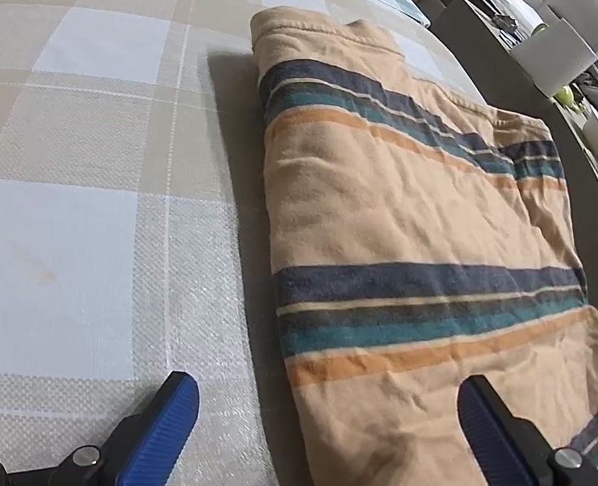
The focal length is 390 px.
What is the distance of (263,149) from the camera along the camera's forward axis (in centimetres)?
20.7

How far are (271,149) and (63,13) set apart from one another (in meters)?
0.185

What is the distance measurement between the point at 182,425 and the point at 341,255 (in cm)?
8.6

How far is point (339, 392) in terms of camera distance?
0.405 ft

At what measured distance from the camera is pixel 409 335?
0.147 m

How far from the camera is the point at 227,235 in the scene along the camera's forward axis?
0.553 feet

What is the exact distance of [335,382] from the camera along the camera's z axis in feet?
0.410

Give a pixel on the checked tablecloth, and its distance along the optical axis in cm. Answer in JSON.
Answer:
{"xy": [22, 161], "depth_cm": 13.7}

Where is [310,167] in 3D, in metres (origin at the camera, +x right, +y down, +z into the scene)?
(0.005, -0.032, 0.161)

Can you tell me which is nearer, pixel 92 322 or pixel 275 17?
pixel 92 322

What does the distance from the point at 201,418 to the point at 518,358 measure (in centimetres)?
16.1

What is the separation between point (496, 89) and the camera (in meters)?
0.626

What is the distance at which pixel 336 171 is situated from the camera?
16.3 centimetres

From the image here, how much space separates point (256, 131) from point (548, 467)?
203mm

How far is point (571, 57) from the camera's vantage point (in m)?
0.508

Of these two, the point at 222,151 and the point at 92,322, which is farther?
the point at 222,151

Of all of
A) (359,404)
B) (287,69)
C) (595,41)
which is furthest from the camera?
(595,41)

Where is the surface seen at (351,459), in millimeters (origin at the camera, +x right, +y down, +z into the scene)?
(16, 69, 110)
